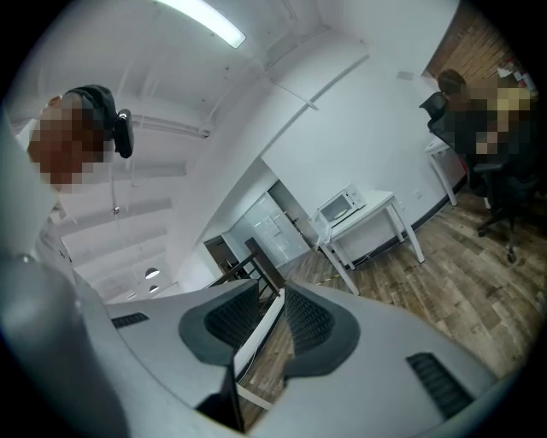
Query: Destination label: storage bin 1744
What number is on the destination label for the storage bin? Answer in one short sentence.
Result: The storage bin number is 1744.
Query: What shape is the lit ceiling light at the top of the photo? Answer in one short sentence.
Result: It is a long, narrow strip.
Query: Let me know the depth of the microwave seen at (x=342, y=206). (Unit: m)
Result: 1.29 m
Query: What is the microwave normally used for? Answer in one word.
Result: Heating
Query: How far from the camera would you say the white table seen at (x=369, y=215) is (m)?
Result: 0.98 m
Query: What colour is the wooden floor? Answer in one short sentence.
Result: The floor is brown.
